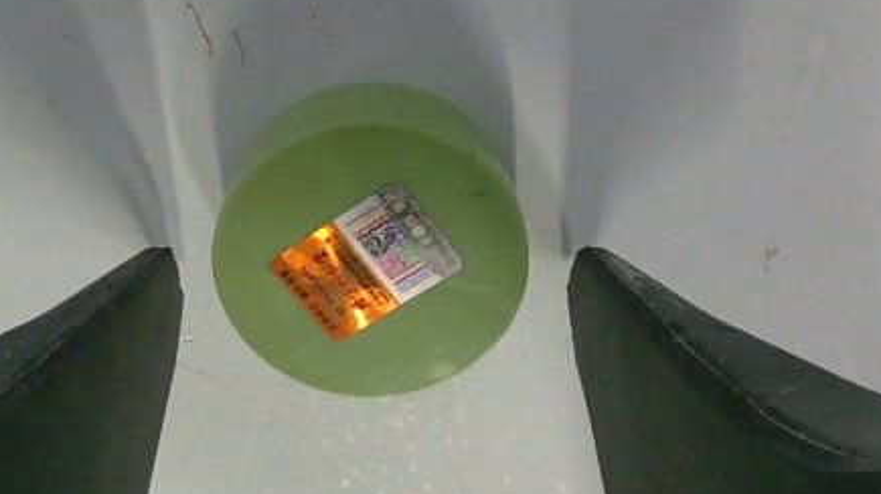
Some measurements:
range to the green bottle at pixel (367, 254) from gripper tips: 0.7 inches
